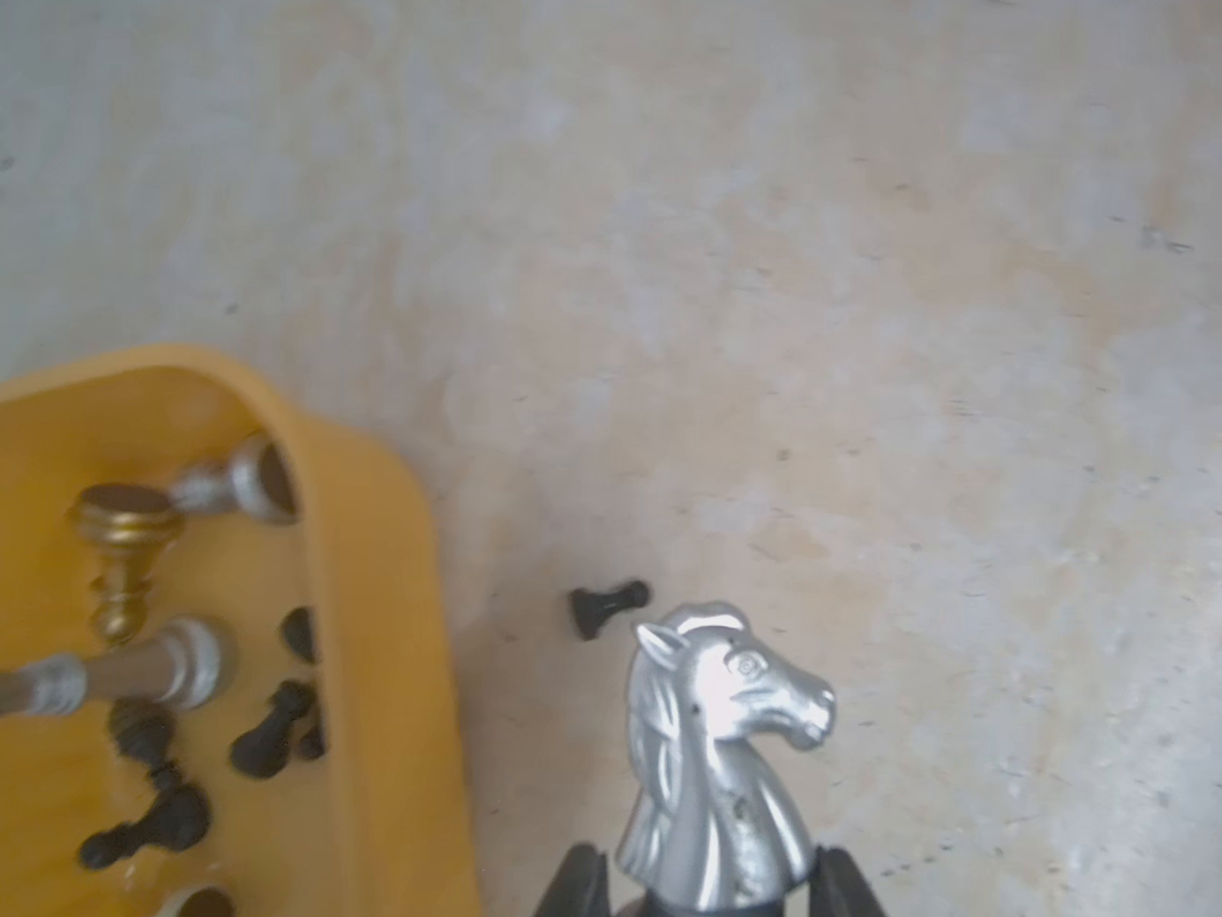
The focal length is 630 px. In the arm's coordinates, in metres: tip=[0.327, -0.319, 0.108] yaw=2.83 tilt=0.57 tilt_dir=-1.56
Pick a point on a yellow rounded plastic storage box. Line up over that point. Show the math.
Yellow rounded plastic storage box: at (394, 693)
Spot straight below the gripper: (685, 855)
Offset right in the image ≈ -0.093 m
Offset up in the image ≈ 0.007 m
Image right, in the arm's axes = (cos(yaw), sin(yaw)) = (cos(2.83), sin(2.83)) = (-0.952, 0.307)
Image up, in the arm's axes = (-sin(yaw), cos(yaw)) = (-0.307, -0.952)
Move = offset right * image right + offset up * image up = -0.093 * (-0.952, 0.307) + 0.007 * (-0.307, -0.952) = (0.086, -0.035) m
New position = tip + move = (0.327, -0.319) + (0.086, -0.035) = (0.413, -0.354) m
Length of the move = sqrt(0.086^2 + (-0.035)^2) = 0.093 m
Lined up before the move (within 0.02 m)? 0.093 >= 0.02, so no
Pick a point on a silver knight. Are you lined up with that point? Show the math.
Silver knight: at (719, 753)
Spot straight below the gripper: (685, 855)
Offset right in the image ≈ 0.007 m
Offset up in the image ≈ 0.019 m
Image right, in the arm's axes = (cos(yaw), sin(yaw)) = (cos(2.83), sin(2.83)) = (-0.952, 0.307)
Image up, in the arm's axes = (-sin(yaw), cos(yaw)) = (-0.307, -0.952)
Move = offset right * image right + offset up * image up = 0.007 * (-0.952, 0.307) + 0.019 * (-0.307, -0.952) = (-0.012, -0.016) m
New position = tip + move = (0.327, -0.319) + (-0.012, -0.016) = (0.315, -0.335) m
Length of the move = sqrt((-0.012)^2 + (-0.016)^2) = 0.02000 m
Lined up (within 0.02 m)? 0.02000 >= 0.02, so no
